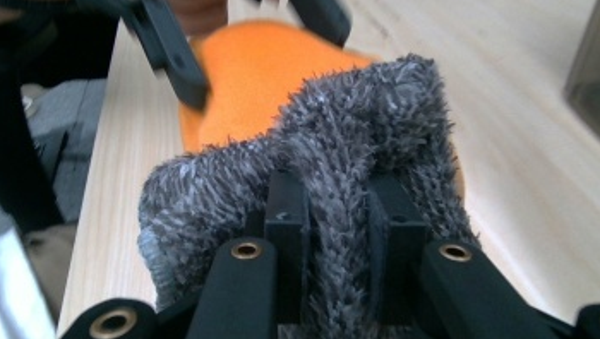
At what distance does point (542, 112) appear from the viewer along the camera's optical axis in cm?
26.2

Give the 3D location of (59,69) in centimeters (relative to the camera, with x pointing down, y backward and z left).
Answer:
(-33.3, -120.5, 79.9)

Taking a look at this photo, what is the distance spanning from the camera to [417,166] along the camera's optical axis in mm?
89

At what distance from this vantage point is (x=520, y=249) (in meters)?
0.193

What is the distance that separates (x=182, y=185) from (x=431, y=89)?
60mm

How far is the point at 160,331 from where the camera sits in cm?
6.1

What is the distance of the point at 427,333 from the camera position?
6.5 cm

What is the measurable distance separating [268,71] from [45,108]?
1.706 meters

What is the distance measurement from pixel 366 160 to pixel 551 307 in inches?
5.84

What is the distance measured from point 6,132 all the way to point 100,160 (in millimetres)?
199

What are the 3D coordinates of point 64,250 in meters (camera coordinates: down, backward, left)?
(0.067, -0.303, 0.195)

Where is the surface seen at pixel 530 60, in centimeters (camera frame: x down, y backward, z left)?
(-8.9, -30.5, -18.8)

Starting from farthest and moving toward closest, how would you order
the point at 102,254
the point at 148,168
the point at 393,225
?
1. the point at 148,168
2. the point at 102,254
3. the point at 393,225

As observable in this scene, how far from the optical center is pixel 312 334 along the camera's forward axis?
77mm

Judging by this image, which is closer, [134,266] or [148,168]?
[134,266]

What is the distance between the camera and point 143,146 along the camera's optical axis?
0.272 meters

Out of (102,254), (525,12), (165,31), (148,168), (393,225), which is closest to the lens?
(393,225)

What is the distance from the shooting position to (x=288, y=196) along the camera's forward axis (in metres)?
0.078

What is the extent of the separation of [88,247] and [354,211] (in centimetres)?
19.4

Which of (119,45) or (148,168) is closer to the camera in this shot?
(148,168)

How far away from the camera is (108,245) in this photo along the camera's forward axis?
21.4 centimetres

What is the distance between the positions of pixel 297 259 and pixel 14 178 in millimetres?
473
